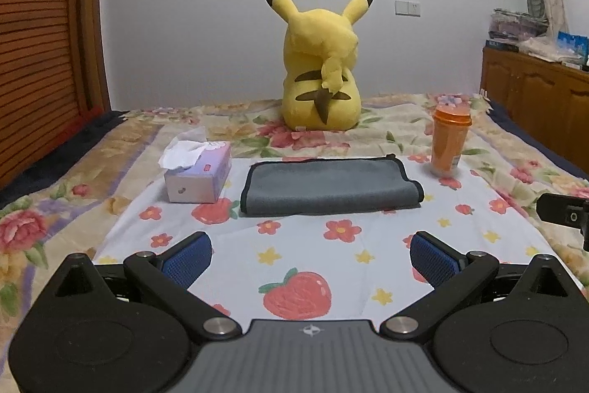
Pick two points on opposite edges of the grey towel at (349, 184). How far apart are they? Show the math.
Physical size ~ 29.8 cm
Edges: (242, 191), (417, 181)
Size in pixels = sqrt((417 - 242)**2 + (191 - 181)**2) = 175 px
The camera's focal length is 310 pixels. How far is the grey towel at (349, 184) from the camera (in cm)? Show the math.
Depth = focal length * physical size / size in pixels = 310 * 29.8 / 175 = 52.8 cm
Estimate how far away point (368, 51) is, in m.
1.802
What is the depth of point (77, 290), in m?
0.071
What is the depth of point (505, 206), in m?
0.486
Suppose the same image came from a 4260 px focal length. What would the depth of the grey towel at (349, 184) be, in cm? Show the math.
Depth = focal length * physical size / size in pixels = 4260 * 29.8 / 175 = 725.4 cm
